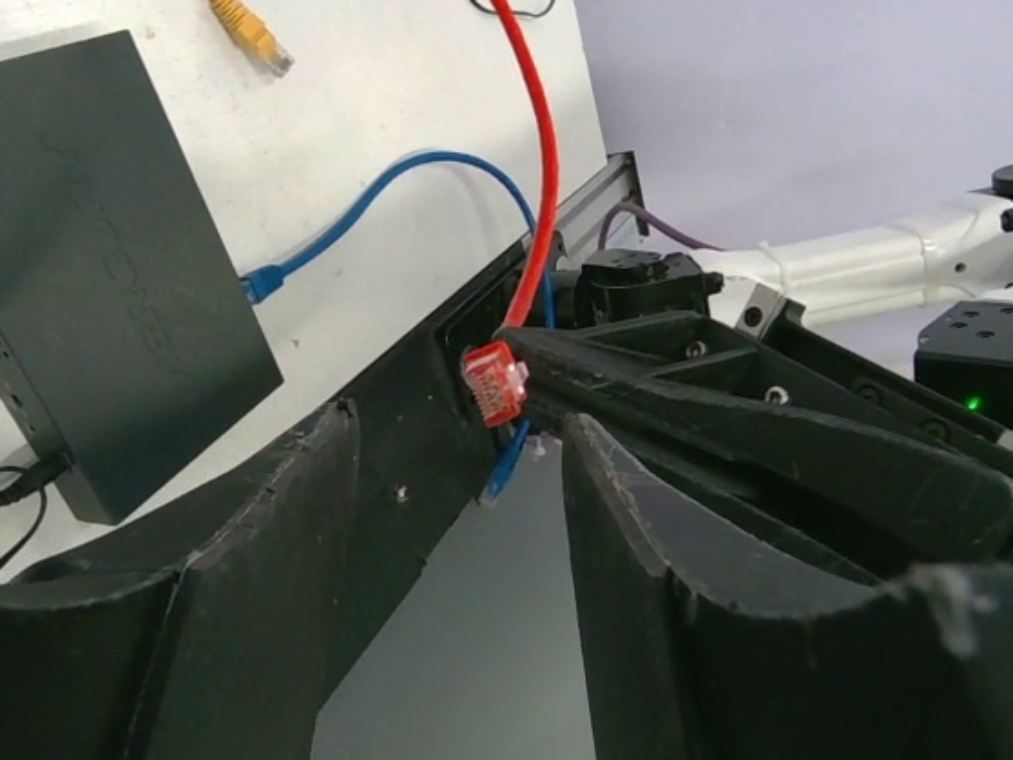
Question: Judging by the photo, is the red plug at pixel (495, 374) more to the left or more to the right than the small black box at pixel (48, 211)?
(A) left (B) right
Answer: B

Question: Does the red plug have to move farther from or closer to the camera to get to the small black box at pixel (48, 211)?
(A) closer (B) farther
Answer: B

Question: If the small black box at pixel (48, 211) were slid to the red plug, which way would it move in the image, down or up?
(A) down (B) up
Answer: A

